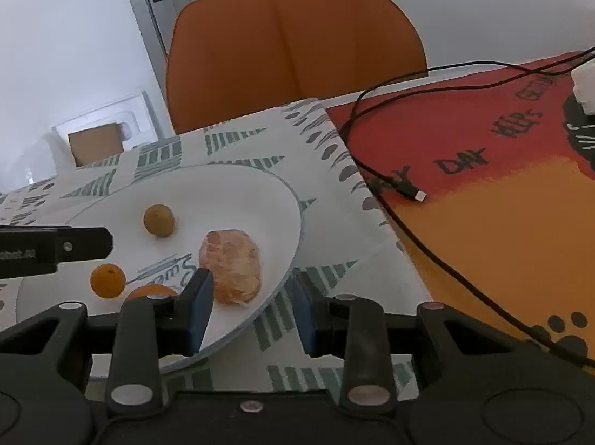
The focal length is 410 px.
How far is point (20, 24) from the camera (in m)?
1.47
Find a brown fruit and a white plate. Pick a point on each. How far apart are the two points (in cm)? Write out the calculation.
Brown fruit: pixel (157, 217), depth ~ 31.8 cm
White plate: pixel (208, 197), depth ~ 32.7 cm
Offset across the image ~ 4.3 cm
Depth offset = 32.7 - 31.8 = 0.9 cm
Straight-line distance = sqrt(offset across the image**2 + depth offset**2) = sqrt(4.3**2 + 0.9**2) = 4.4 cm
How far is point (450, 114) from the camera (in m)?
0.40
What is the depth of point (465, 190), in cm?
28.7
